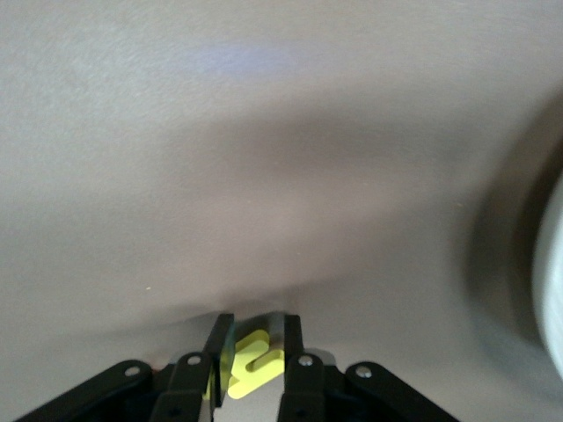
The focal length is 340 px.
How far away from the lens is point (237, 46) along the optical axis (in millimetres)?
129

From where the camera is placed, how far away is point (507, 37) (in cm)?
13.2

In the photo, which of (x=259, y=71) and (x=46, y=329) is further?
(x=46, y=329)

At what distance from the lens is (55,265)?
15.1 centimetres

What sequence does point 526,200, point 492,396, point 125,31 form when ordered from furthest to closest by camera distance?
point 492,396
point 526,200
point 125,31

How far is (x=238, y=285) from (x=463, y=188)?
109mm

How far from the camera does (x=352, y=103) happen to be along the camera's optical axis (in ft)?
0.45

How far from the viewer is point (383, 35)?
130 mm

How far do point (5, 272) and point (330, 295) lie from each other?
14.8cm

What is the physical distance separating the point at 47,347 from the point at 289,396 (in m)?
0.14

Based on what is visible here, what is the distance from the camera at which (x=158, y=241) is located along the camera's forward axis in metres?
0.15

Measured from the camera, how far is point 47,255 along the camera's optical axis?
150 millimetres

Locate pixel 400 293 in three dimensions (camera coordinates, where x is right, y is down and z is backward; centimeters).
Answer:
(5.6, 3.9, -16.3)

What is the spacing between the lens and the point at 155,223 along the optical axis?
148 mm

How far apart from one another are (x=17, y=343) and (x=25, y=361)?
1.1cm

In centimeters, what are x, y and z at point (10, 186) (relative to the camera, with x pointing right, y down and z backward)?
(-11.4, -1.1, -14.0)

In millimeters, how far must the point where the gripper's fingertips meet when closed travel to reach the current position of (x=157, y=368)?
56

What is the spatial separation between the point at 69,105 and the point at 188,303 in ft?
0.32

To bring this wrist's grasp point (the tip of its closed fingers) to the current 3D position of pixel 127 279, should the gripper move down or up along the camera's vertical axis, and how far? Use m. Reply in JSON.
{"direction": "up", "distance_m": 0.029}

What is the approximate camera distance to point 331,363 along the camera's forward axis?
0.17m

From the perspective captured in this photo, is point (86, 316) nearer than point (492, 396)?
Yes

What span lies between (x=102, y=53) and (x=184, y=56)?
0.101ft

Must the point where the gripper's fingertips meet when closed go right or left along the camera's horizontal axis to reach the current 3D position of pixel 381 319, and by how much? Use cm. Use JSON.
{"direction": "right", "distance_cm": 5.9}

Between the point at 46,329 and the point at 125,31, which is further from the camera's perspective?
the point at 46,329

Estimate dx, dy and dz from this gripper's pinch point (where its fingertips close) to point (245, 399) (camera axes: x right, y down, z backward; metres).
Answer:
(-0.009, 0.038, -0.014)

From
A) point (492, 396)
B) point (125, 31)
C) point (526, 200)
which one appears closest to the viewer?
point (125, 31)

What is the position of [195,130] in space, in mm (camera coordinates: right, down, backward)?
(-36, -33, -137)
